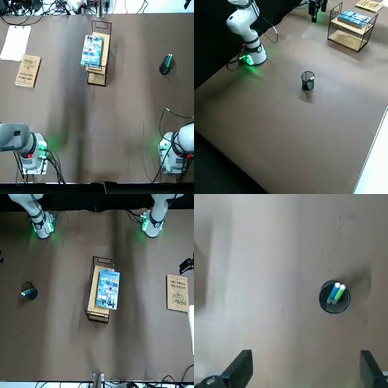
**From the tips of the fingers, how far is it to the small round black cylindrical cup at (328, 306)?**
Approximately 0.421 meters

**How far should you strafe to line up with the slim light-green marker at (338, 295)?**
0.067 meters to the right

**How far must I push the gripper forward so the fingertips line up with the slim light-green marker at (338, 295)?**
Approximately 0.372 meters

